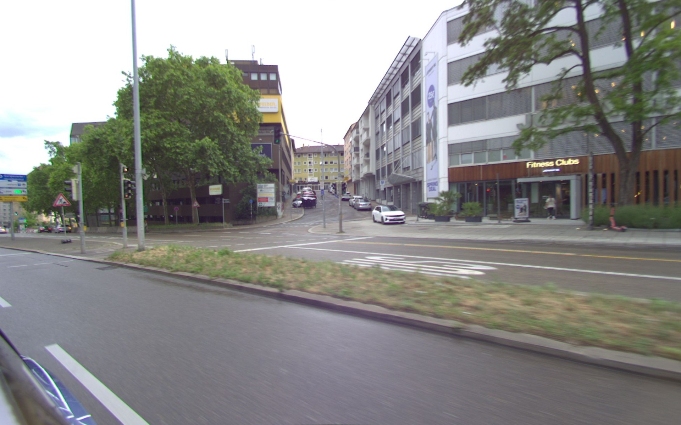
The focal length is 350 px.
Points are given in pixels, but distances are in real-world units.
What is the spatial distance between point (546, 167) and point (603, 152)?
10.7ft

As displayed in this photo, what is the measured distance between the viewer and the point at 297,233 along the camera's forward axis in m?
26.5

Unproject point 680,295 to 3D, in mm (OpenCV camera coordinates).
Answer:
(5425, 1289, 5557)

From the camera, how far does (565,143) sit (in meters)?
24.0

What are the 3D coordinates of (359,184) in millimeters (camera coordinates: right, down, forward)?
(5224, -5766, 77380)

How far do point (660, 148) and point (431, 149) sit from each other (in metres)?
15.6

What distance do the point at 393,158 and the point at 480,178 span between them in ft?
63.8

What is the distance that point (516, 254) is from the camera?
36.7ft

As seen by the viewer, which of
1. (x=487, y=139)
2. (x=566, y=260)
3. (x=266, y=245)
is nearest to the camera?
(x=566, y=260)

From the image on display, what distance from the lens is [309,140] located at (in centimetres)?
2170

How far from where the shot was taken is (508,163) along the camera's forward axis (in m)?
26.4

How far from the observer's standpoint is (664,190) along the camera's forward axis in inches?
812

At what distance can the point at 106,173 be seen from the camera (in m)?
41.6

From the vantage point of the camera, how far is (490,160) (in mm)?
27661

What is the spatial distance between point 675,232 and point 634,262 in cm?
839

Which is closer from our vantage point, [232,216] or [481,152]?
[481,152]

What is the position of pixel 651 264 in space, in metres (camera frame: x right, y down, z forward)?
(7.63, 1.26, 8.54)

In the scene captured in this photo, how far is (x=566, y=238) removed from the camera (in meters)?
14.6

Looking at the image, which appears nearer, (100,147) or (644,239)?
(644,239)

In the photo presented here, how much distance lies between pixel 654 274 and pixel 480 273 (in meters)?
3.43

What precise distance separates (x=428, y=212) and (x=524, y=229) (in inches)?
353

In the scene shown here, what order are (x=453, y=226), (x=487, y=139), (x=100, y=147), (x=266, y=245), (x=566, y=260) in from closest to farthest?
1. (x=566, y=260)
2. (x=266, y=245)
3. (x=453, y=226)
4. (x=487, y=139)
5. (x=100, y=147)

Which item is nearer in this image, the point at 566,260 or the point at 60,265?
the point at 566,260
